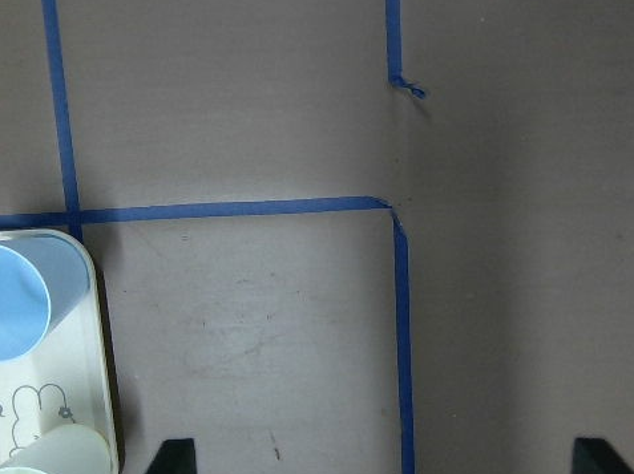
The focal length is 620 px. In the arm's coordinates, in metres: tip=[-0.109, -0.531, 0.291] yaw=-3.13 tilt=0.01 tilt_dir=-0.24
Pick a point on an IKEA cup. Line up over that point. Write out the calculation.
IKEA cup: pixel (0, 294)
Spot straight below the gripper: (365, 262)
Error right in the picture: about -0.261 m
Error up in the picture: about -0.015 m
Picture right, in the arm's axes = (cos(yaw), sin(yaw)) = (cos(-3.13), sin(-3.13)) = (-1.000, -0.012)
Picture up, in the arm's axes = (-sin(yaw), cos(yaw)) = (0.012, -1.000)
Move = error right * picture right + error up * picture up = -0.261 * (-1.000, -0.012) + (-0.015) * (0.012, -1.000) = (0.261, 0.018) m
Goal = tip + move = (-0.109, -0.531) + (0.261, 0.018) = (0.152, -0.513) m
Distance to move = sqrt(0.261^2 + 0.018^2) = 0.262 m
Lined up before the move (within 0.02 m)? 0.262 >= 0.02, so no
